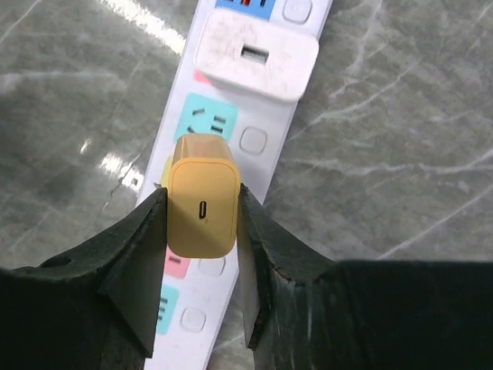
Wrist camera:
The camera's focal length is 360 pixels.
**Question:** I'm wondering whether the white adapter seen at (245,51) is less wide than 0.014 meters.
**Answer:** No

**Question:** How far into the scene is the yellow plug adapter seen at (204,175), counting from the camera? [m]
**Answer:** 0.135 meters

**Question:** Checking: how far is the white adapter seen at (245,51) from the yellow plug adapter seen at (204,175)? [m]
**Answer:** 0.065 meters

